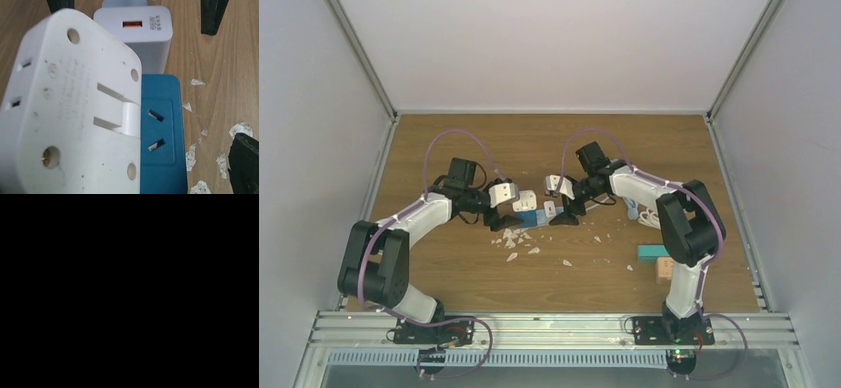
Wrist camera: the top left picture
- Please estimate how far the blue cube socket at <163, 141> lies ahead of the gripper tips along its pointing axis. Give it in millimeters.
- Roughly 11 mm ahead of the tips.
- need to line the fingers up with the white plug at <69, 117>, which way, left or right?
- The white plug at <69, 117>? left.
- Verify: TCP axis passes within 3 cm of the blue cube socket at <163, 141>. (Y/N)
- Y.
